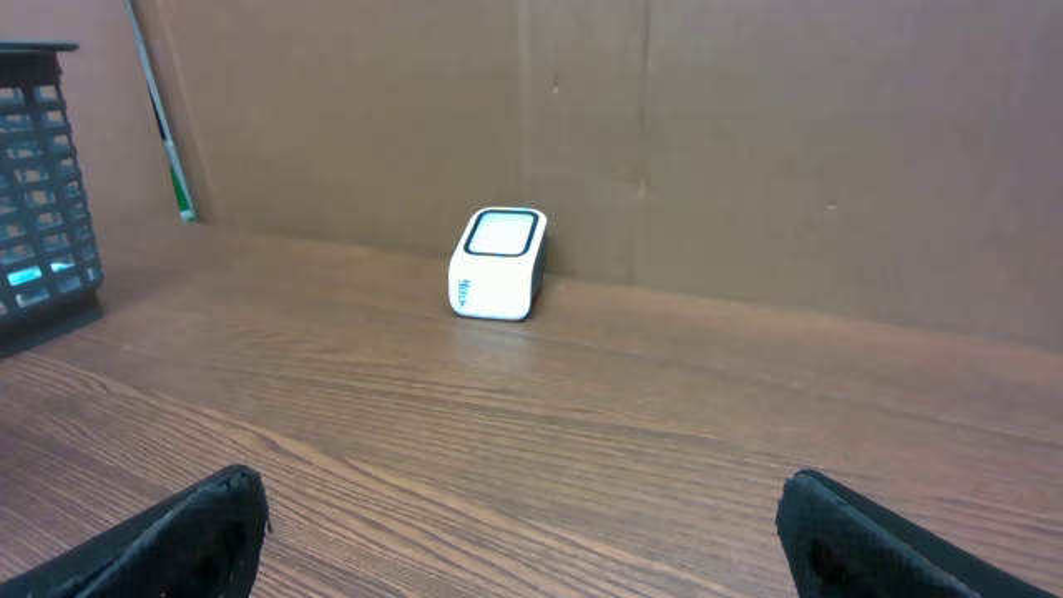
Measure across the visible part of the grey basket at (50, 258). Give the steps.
Real size ≈ 26.0 cm
Edge pixels: (51, 44), (51, 313)
Size in the image = 313 − 44 = 269 px
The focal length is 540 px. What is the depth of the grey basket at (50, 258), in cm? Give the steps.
Distance = focal length × real size / size in the image = 540 × 26.0 / 269 = 52.2 cm
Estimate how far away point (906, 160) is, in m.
0.494
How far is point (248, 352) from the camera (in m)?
0.525
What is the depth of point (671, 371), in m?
0.480
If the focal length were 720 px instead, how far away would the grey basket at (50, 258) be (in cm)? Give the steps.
Distance = focal length × real size / size in the image = 720 × 26.0 / 269 = 69.6 cm
